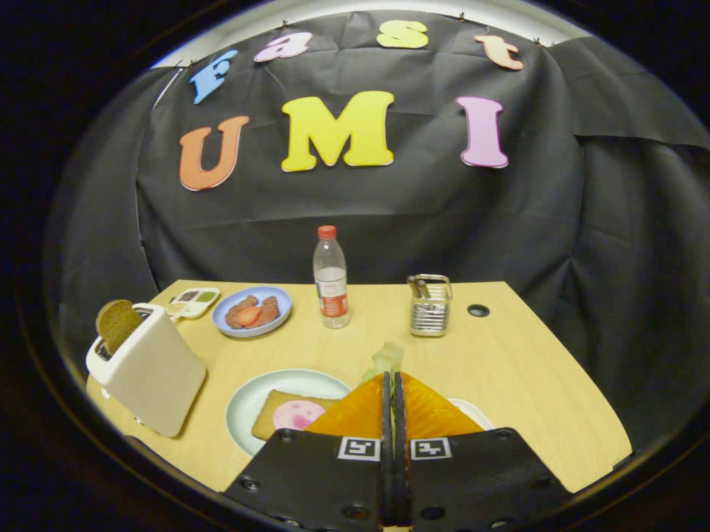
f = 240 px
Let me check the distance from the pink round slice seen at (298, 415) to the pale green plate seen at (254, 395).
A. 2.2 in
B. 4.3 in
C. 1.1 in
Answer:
B
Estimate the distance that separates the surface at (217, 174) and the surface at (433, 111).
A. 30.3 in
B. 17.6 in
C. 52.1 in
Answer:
A
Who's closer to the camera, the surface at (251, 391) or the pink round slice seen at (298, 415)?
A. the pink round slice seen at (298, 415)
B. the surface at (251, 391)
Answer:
A
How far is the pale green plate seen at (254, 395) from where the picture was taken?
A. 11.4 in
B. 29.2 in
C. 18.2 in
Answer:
A
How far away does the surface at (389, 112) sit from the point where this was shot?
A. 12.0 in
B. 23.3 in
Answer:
B
